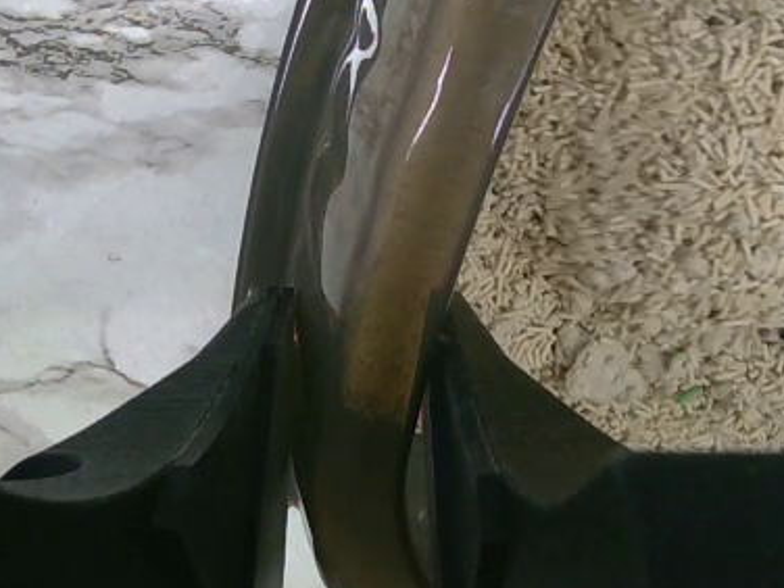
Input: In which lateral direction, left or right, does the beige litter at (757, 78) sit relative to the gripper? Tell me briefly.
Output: My answer: right.
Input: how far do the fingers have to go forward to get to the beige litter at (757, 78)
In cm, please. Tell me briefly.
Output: The beige litter at (757, 78): 6.8 cm.
